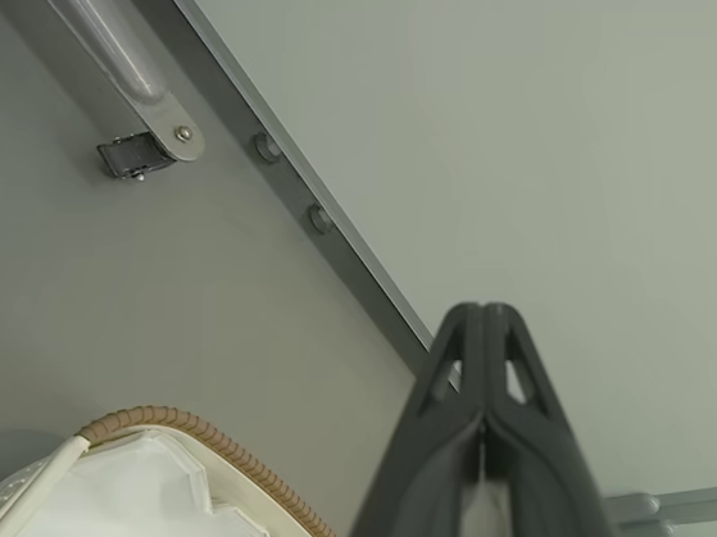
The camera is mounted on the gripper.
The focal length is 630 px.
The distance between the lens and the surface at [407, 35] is 0.576 m.
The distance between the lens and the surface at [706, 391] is 0.685 m.
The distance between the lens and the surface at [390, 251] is 0.729 m.
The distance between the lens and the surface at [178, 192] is 0.659 m.
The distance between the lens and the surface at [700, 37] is 0.481 m.
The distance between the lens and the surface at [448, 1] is 0.546 m.
